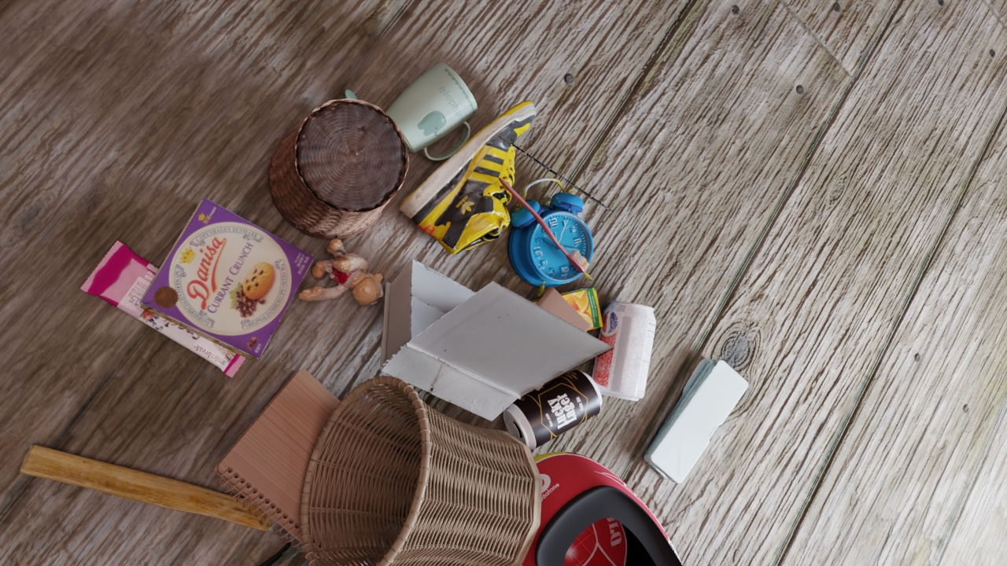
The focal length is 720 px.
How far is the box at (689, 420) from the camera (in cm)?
111.4
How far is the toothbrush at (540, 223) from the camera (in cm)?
96.3
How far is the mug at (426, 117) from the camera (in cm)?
95.5
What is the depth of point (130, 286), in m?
0.852
